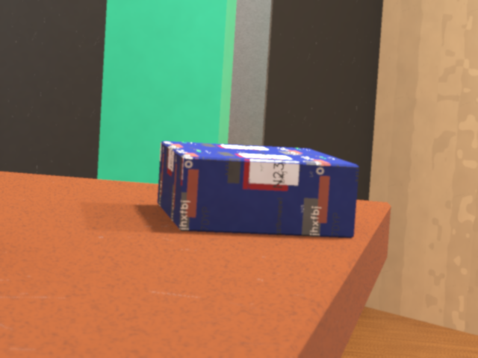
Q1. Compute the depth difference, point <308, 141> minus the box at <257, 190>. No need to be exact. Write numbers in words.
A1. Three hundred seventy-one centimetres

Q2. Compute the depth difference, point <451, 104> minus point <302, 180>. No need to be exact. Write numbers in words.
A2. Three hundred sixty-three centimetres

Q3. Compute the depth difference, point <412, 27> minus point <340, 192>. No need to be exact. Write numbers in words.
A3. Three hundred seventy-six centimetres

Q4. Depth estimate for point <219, 221>, please. No need to be exact. Write numbers in words.
A4. Forty-nine centimetres

Q5. How far does the camera sit from point <223, 154>? No need to be exact. Write numbers in words.
A5. Fifty-one centimetres

Q6. If you measured straight from point <412, 27> to the box at <257, 190> with a ruler, what would you get? No need to be exact. Write numbers in words.
A6. Three hundred eighty-four centimetres

